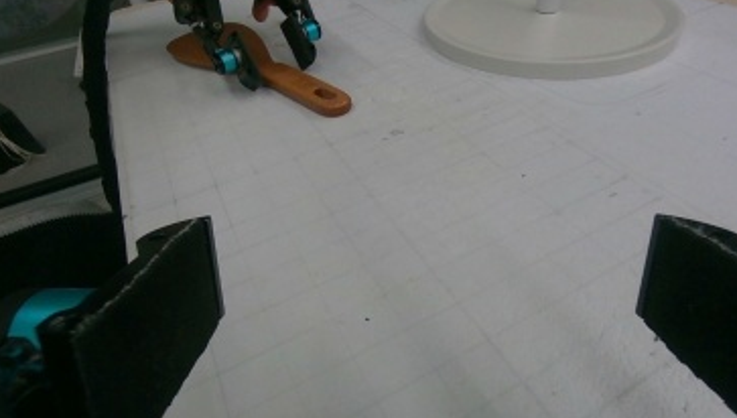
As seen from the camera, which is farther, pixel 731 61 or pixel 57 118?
pixel 57 118

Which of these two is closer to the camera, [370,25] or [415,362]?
[415,362]

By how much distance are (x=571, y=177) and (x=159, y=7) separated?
1.680 ft

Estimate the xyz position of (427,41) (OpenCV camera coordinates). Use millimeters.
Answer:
(50, -142, 375)

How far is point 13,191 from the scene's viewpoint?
1417mm

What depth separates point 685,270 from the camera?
80 mm

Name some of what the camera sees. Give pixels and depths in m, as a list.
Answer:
- spatula (303, 86): 0.312 m

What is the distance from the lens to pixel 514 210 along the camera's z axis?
0.212m

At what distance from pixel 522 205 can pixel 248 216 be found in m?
0.138

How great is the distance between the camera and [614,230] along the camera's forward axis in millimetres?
196

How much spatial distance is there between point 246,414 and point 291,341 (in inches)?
1.19

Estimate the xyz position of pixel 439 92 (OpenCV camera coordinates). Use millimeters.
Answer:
(50, -81, 307)

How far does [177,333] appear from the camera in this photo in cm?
7.5

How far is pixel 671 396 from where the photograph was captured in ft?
0.459

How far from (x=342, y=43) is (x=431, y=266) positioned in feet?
0.866

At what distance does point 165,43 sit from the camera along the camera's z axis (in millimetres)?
432

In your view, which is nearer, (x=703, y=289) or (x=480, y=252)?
(x=703, y=289)

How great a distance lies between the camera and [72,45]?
2412 millimetres
